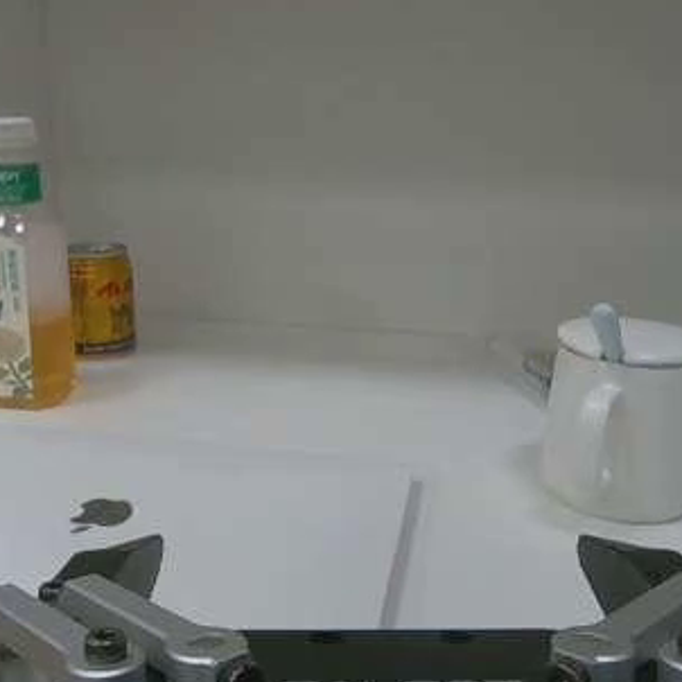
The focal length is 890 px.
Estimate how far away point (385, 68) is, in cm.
76.5
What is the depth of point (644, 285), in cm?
77.7
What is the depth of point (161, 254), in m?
0.857
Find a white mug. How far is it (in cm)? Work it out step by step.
Location: (626, 436)
Edge pixels: (616, 518), (641, 320)
Apparent span = √((641 − 616)² + (518 − 320)²) = 200 px
Real span ≈ 11.2 cm
Distance = focal length × real span ÷ apparent span = 890 × 11.2 ÷ 200 = 49.8 cm
